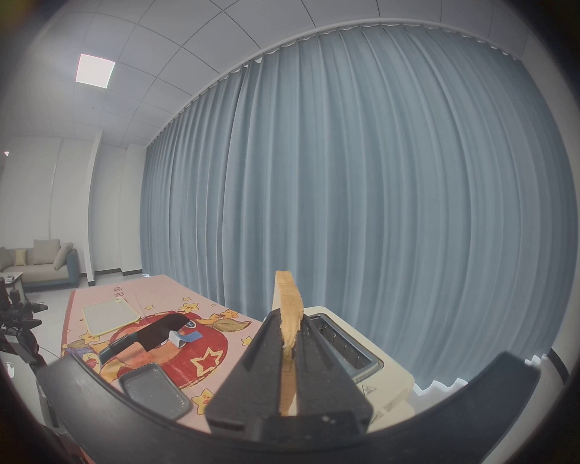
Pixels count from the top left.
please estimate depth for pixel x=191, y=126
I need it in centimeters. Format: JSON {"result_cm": 156.2}
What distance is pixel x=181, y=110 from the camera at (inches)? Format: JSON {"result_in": 69.4}
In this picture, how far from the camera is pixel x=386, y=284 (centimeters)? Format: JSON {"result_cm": 74.3}
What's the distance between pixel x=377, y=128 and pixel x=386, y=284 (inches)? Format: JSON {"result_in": 34.1}
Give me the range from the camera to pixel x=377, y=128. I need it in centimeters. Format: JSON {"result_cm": 70.7}
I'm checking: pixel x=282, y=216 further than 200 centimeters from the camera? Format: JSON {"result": false}
